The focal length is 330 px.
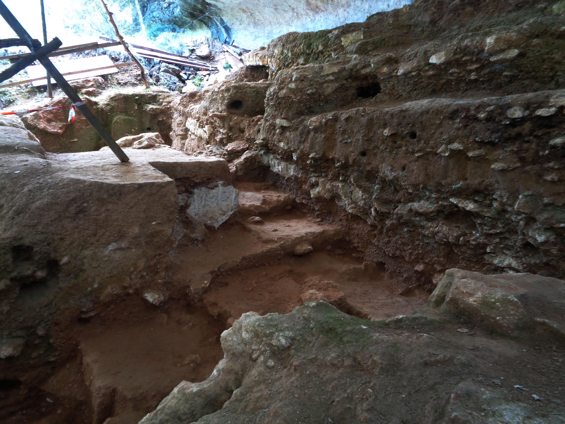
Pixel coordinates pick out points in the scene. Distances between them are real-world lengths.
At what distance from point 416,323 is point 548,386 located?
21.7 inches

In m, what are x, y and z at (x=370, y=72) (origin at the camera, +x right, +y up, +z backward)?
(1.02, 1.61, -3.78)

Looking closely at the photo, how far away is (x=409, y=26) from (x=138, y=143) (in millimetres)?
4304

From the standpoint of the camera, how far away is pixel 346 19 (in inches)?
189

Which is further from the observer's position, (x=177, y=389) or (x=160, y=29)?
(x=160, y=29)

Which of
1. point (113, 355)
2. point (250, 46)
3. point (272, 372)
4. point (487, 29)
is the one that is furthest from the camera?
point (250, 46)

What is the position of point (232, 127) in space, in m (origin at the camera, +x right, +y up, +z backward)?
(-0.84, 1.42, -5.49)

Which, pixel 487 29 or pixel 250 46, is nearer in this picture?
pixel 487 29

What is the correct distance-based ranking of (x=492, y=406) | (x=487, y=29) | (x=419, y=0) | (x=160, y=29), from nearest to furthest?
1. (x=492, y=406)
2. (x=487, y=29)
3. (x=419, y=0)
4. (x=160, y=29)

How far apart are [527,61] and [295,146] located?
2.43 meters

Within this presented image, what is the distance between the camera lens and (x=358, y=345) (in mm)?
1406

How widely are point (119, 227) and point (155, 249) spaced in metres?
0.34

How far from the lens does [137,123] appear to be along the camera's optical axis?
7.96m

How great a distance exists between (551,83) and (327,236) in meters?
2.35

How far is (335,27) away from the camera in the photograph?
4809 millimetres

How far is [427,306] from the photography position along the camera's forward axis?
1.87 metres

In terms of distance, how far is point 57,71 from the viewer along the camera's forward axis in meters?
2.72

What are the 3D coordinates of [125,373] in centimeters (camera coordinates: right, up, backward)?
(-109, -112, -227)

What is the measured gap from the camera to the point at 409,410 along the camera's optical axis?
3.58ft

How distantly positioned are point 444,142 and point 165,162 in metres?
2.60

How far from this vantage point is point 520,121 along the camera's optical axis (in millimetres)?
2342

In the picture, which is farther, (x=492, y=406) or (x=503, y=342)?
(x=503, y=342)

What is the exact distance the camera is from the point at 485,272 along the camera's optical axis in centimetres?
254
